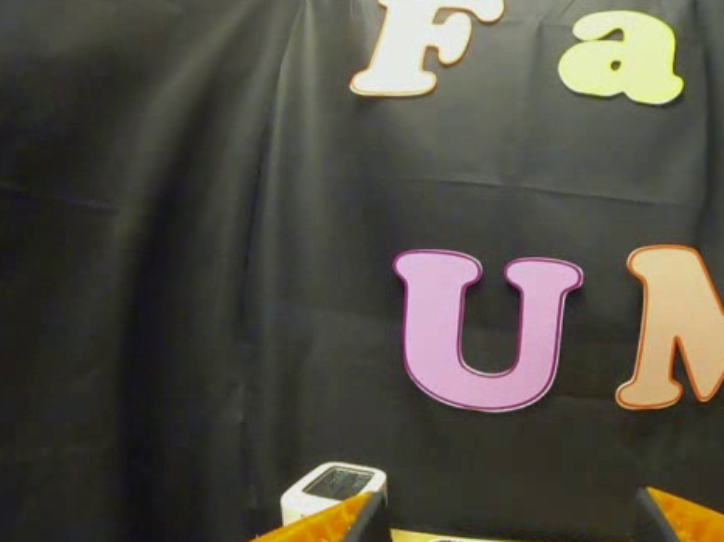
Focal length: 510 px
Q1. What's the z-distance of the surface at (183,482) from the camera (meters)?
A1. 0.711 m

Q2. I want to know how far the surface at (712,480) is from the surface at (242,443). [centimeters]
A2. 81.8 cm

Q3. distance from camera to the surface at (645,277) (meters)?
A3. 0.671 m

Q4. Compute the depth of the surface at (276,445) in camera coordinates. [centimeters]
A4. 82.0 cm

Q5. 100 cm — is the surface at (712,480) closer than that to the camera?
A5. yes

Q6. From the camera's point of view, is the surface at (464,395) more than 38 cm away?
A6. yes

